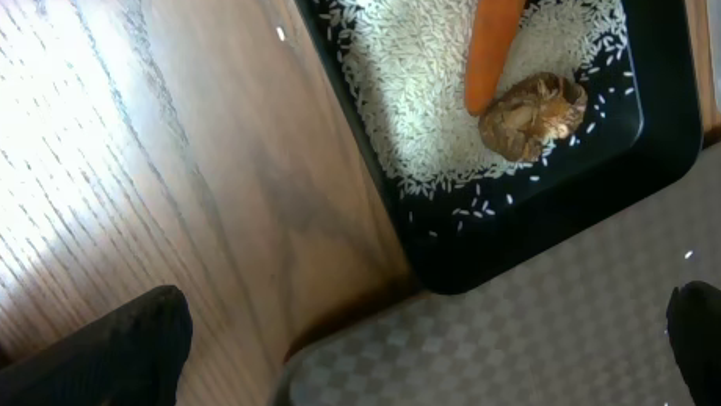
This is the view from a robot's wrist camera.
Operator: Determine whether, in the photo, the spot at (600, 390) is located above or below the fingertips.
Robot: below
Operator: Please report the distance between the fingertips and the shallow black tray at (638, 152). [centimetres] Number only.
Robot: 27.2
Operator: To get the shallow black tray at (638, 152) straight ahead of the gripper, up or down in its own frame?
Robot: down
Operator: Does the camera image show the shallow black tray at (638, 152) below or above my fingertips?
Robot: above
